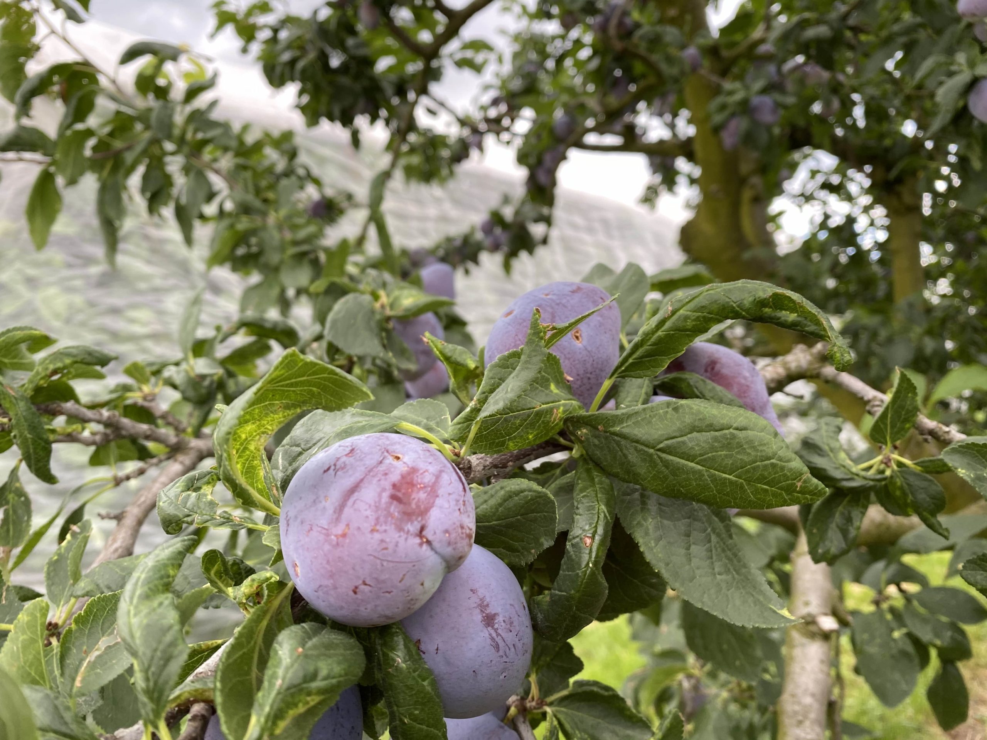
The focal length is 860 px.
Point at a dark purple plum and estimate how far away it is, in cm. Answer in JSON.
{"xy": [374, 528], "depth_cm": 17.9}
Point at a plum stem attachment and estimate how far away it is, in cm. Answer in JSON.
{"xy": [429, 438], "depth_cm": 20.6}
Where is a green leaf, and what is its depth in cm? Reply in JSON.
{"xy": [698, 453], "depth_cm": 20.3}
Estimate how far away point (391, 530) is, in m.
0.178
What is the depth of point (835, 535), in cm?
28.6
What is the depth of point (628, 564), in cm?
24.6
